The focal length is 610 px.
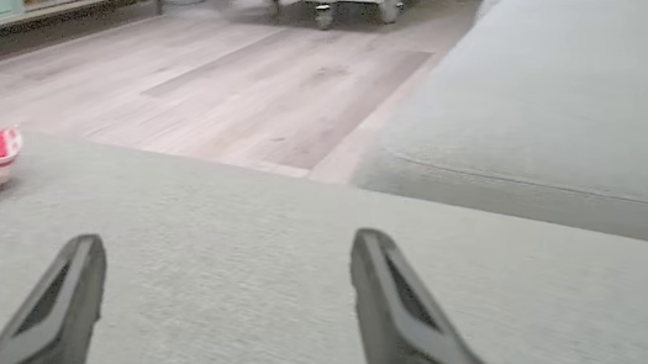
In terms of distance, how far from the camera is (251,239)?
0.362 m

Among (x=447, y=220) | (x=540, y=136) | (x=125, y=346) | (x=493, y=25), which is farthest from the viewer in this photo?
(x=493, y=25)

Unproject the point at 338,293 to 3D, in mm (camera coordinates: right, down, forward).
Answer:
(7, 57, 317)

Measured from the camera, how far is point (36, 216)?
1.238 feet

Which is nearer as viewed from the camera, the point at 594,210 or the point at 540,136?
the point at 594,210

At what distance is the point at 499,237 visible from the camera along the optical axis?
39.5 centimetres

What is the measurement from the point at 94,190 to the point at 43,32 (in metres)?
2.606

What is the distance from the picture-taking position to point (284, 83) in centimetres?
199.4

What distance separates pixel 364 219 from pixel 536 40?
2.100 feet

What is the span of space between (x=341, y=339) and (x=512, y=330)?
0.081 meters

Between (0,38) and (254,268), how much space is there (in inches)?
100.91

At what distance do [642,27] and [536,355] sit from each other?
2.987ft

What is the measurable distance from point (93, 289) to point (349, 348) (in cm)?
19.8

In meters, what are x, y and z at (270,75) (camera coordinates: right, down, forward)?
(-0.183, -0.359, 2.073)

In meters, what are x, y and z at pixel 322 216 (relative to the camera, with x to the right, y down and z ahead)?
(-0.002, 0.023, 0.406)

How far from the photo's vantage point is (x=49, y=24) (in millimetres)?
2819

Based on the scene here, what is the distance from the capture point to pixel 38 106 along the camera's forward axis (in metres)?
1.732

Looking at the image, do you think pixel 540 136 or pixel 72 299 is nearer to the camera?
pixel 72 299

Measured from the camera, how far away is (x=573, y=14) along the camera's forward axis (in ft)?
3.731

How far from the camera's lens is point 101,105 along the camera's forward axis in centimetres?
174.9

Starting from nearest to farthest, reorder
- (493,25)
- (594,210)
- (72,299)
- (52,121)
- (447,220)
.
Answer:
(72,299)
(447,220)
(594,210)
(493,25)
(52,121)

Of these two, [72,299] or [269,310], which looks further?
[269,310]

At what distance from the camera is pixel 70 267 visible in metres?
0.093
